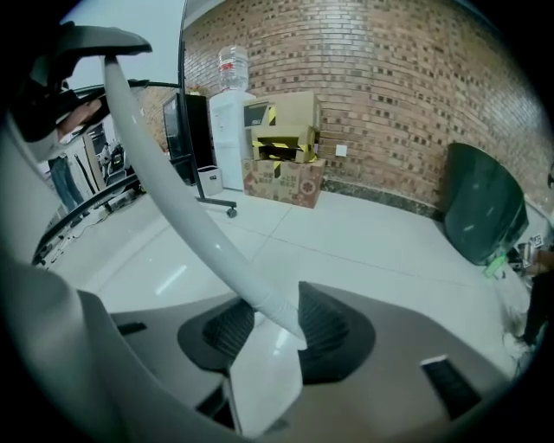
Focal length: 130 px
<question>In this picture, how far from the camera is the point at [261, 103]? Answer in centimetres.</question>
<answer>Approximately 71.3 centimetres.</answer>
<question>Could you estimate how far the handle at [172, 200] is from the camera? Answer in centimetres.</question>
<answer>Roughly 5.4 centimetres from the viewpoint.</answer>
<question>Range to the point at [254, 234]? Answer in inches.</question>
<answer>Depth: 26.9 inches.</answer>
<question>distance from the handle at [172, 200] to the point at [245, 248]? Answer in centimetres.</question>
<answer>Around 57.5 centimetres, point to point.</answer>
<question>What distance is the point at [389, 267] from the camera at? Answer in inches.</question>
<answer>Roughly 18.7 inches from the viewpoint.</answer>
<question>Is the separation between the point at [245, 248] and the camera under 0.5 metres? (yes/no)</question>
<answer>no</answer>
